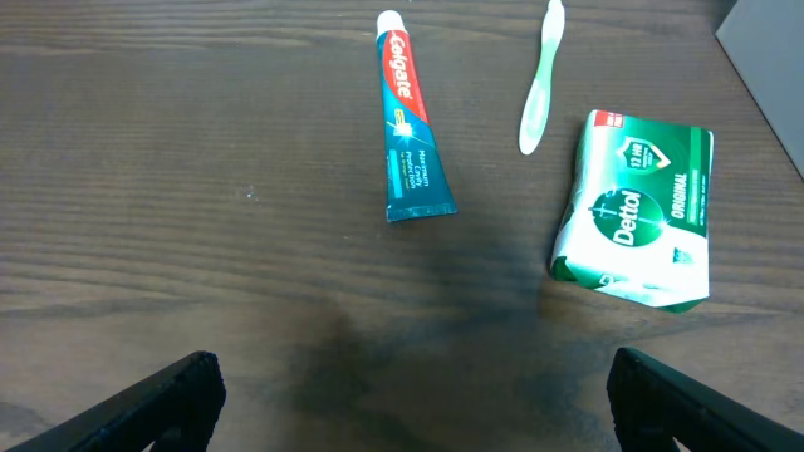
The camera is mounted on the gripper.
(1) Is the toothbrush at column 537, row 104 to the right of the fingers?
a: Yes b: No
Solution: a
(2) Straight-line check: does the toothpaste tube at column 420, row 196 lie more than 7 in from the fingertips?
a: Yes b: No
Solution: b
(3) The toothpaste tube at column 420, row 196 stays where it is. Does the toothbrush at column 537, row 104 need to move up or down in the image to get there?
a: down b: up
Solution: a
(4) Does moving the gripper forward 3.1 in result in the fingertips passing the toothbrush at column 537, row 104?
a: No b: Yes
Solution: a
